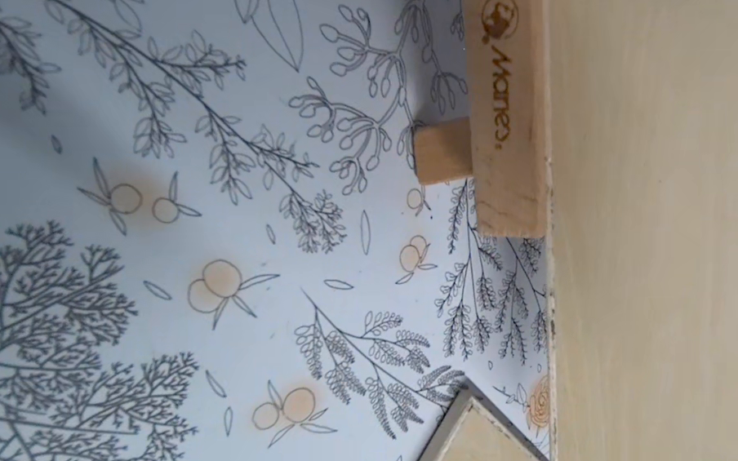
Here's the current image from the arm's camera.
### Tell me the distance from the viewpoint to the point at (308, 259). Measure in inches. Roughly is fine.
7 inches.

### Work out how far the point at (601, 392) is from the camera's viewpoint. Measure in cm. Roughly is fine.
17 centimeters.

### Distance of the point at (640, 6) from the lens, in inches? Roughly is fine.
6 inches.

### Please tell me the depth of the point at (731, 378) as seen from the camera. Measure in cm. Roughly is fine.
15 centimeters.

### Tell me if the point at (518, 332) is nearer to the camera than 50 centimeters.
Yes.

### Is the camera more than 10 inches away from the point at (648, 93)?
No.

